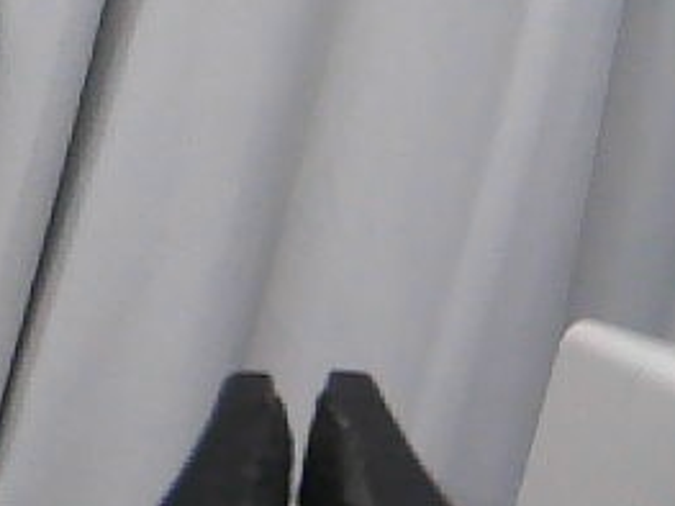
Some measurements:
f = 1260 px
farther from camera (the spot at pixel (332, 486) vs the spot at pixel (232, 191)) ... the spot at pixel (232, 191)
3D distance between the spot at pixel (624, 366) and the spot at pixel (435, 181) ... 28.5 centimetres
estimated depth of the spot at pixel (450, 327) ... 62.9 centimetres
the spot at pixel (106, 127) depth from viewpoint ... 63.0 centimetres
